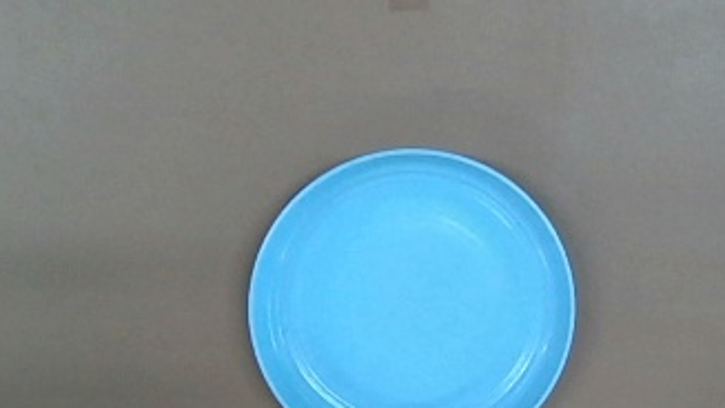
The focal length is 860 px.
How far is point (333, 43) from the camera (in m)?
0.52
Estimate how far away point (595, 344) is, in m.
0.55
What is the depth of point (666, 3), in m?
0.52
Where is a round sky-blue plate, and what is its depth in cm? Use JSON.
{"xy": [413, 304], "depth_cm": 54.2}
